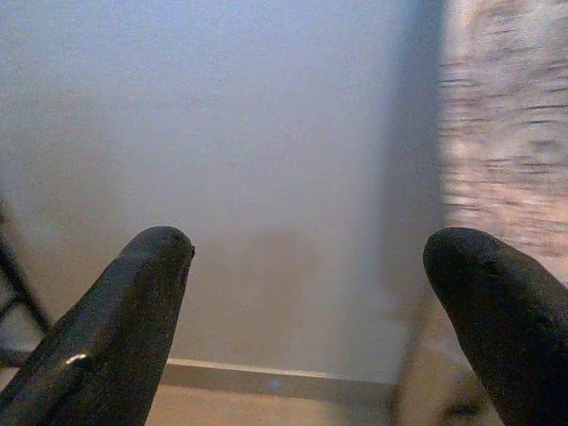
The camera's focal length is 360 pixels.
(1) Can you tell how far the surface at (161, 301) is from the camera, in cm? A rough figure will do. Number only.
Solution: 8
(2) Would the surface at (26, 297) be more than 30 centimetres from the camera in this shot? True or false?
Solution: true
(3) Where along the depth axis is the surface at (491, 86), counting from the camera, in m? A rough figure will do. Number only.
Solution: 0.28
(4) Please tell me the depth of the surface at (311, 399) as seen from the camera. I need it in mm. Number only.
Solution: 804
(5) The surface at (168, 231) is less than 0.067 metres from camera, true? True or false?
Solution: false
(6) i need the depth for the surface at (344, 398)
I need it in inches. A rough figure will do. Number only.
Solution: 31
